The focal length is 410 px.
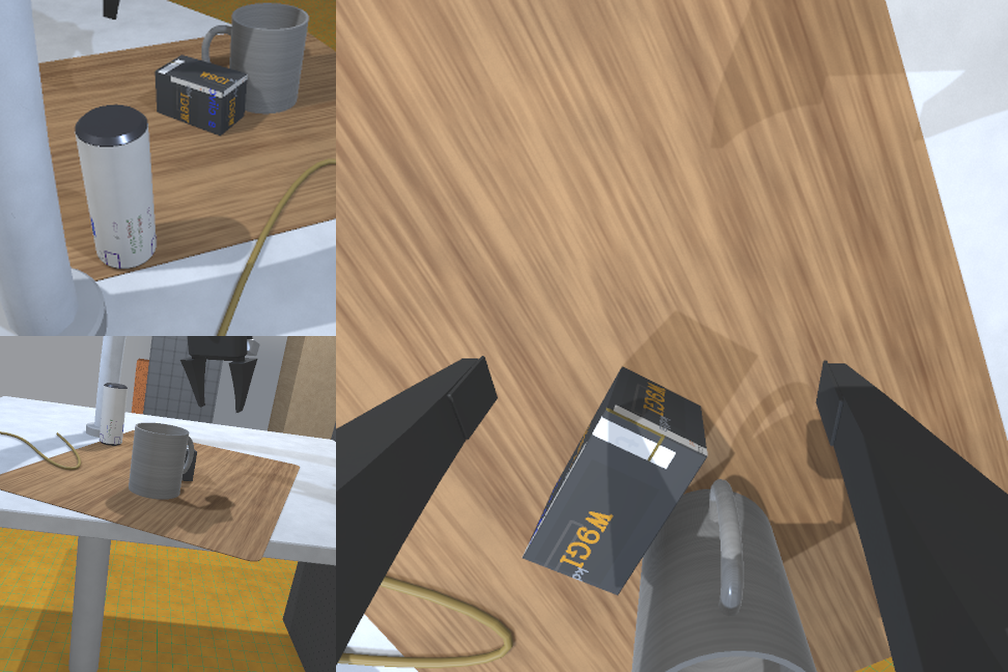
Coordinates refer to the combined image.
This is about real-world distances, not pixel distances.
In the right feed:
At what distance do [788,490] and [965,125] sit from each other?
24.1 cm

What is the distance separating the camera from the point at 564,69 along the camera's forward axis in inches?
8.25

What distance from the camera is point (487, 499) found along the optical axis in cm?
27.7

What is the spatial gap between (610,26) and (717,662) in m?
0.36

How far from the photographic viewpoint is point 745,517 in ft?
0.83

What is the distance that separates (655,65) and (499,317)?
0.16 meters

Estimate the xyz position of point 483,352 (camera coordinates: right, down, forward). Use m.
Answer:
(-0.108, 0.009, 0.250)

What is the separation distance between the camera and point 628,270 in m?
0.24

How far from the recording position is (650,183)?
0.22 metres

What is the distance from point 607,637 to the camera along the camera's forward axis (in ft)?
1.01

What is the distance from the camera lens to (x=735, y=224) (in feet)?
0.75

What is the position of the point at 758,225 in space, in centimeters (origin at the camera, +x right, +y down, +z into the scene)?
(4.9, -6.2, 22.8)

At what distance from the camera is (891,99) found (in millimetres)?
210

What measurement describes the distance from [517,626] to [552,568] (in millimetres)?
132

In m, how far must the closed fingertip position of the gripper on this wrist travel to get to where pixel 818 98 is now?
0.19

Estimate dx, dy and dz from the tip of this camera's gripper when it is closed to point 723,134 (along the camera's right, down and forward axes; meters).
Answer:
(0.032, -0.118, 0.105)

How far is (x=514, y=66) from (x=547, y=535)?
23.3cm

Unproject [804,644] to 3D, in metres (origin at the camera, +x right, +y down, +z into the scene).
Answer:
(0.063, 0.145, 0.192)

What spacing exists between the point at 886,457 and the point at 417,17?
0.27 m

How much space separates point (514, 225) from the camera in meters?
0.23
